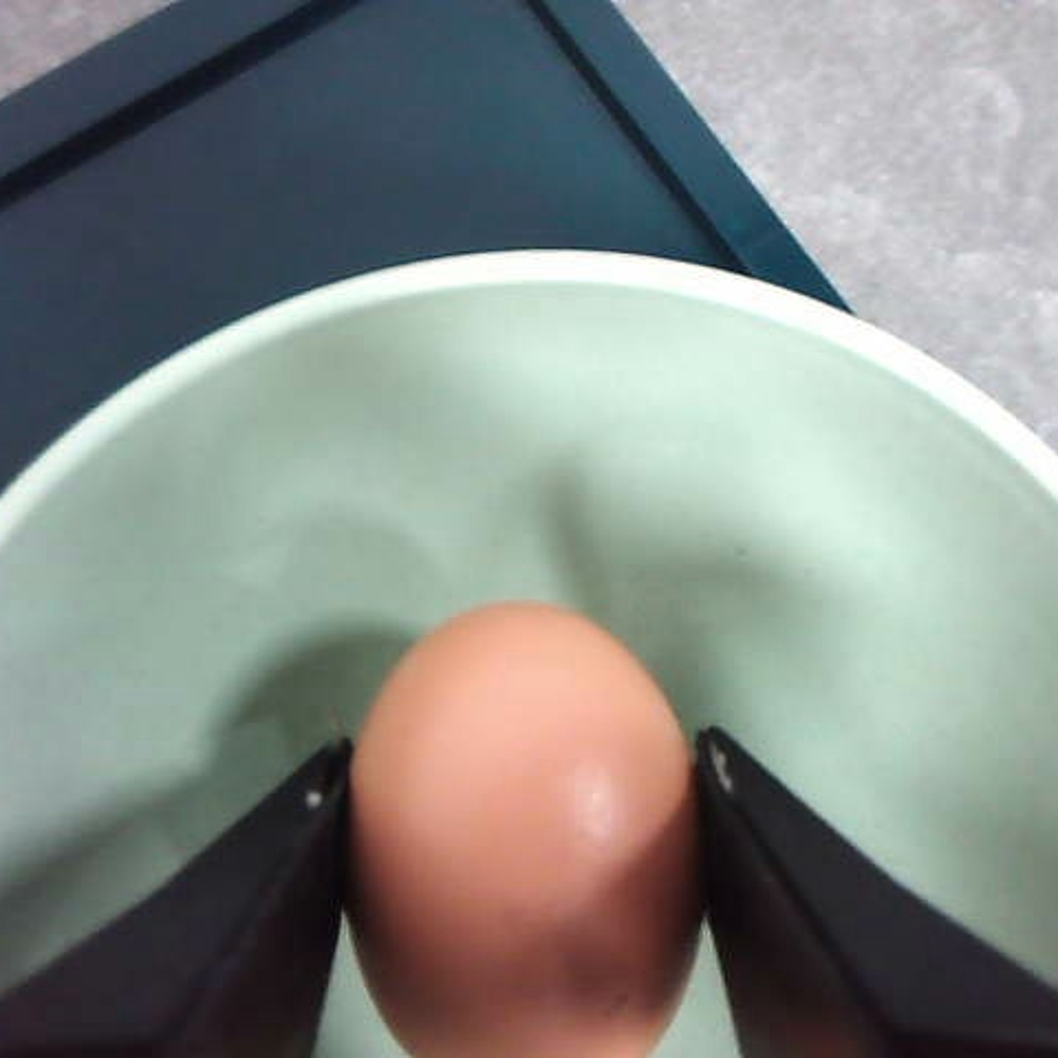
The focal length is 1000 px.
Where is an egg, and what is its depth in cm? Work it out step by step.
Location: (527, 827)
Edge pixels: (351, 829), (697, 829)
Apparent size = 697 − 351 = 346 px
True size ≈ 3.7 cm
Distance = focal length × true size / apparent size = 1000 × 3.7 / 346 = 10.7 cm
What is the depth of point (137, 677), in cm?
11.8
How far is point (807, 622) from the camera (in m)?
0.130
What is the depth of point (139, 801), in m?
0.123
